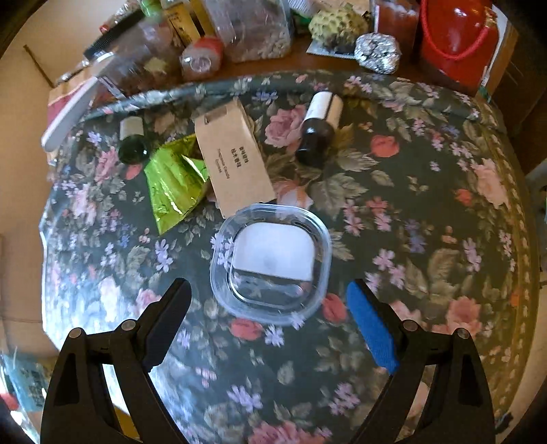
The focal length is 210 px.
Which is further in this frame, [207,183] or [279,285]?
[207,183]

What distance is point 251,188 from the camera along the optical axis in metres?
0.139

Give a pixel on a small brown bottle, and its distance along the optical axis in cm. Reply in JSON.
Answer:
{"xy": [320, 128], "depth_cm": 13.7}

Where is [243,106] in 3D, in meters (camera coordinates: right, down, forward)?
(-0.021, -0.110, 0.172)

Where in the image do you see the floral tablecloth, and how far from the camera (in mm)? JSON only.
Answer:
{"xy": [393, 219], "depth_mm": 120}

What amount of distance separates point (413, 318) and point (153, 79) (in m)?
0.356

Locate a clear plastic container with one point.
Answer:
[272,261]

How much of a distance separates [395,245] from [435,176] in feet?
0.221

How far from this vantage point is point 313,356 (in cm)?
10.9

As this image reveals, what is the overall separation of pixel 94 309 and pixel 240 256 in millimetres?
185

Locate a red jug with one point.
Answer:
(456, 38)

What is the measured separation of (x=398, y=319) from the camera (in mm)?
67

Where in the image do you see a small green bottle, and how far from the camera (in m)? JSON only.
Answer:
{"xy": [133, 143], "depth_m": 0.182}

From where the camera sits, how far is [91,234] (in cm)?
18.1

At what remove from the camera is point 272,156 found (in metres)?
0.150

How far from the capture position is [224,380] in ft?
0.378

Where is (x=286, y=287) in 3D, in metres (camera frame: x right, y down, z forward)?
(0.012, 0.038, 0.124)

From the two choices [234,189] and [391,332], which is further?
[234,189]

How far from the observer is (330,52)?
0.623ft

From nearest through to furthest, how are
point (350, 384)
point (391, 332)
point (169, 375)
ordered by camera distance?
point (391, 332) < point (350, 384) < point (169, 375)

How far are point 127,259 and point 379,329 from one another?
194 mm

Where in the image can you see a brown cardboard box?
(232, 155)

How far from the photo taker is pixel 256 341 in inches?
4.70
